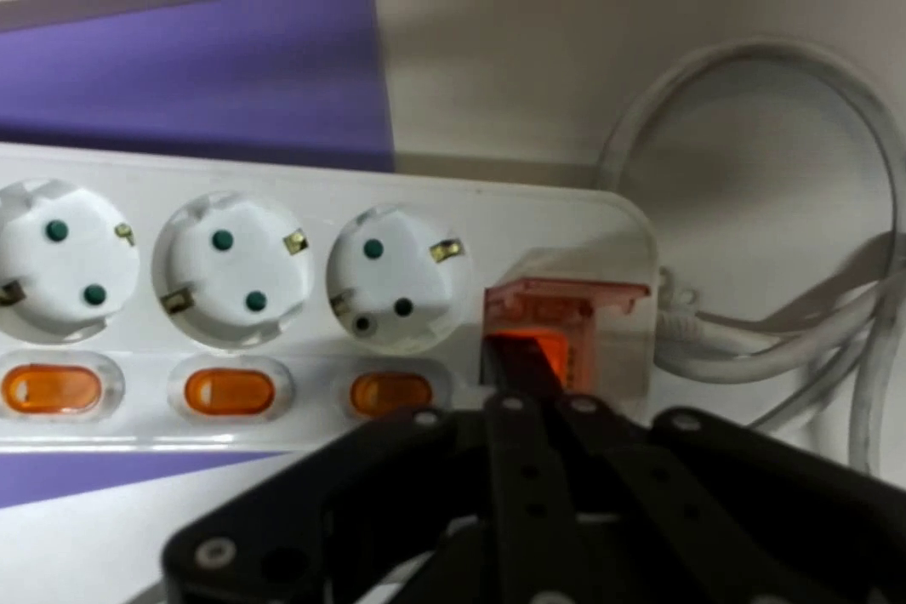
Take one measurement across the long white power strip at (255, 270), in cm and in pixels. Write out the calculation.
True size ≈ 7.3 cm
Edges: (255, 164), (255, 448)
Apparent size = 448 - 164 = 284 px
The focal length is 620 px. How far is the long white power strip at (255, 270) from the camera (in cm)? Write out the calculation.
Depth = focal length × true size / apparent size = 620 × 7.3 / 284 = 15.9 cm
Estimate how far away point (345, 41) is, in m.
0.196
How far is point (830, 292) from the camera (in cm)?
23.8
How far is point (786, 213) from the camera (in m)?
0.232
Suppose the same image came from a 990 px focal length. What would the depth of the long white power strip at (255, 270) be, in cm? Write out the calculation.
Depth = focal length × true size / apparent size = 990 × 7.3 / 284 = 25.4 cm
